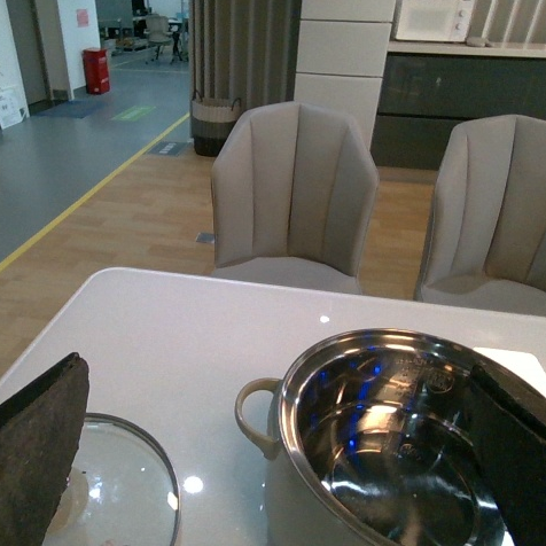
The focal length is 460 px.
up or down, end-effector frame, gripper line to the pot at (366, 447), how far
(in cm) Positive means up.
-30.6
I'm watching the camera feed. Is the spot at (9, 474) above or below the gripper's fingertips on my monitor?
below
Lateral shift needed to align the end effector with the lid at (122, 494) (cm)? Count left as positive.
+11.9
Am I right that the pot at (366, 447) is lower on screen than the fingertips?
yes
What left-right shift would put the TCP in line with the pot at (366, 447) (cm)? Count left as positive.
-12.6
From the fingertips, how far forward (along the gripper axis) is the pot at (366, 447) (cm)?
23.4
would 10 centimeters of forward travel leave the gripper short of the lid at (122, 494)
yes
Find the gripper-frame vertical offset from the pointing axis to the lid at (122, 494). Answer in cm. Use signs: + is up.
-35.0
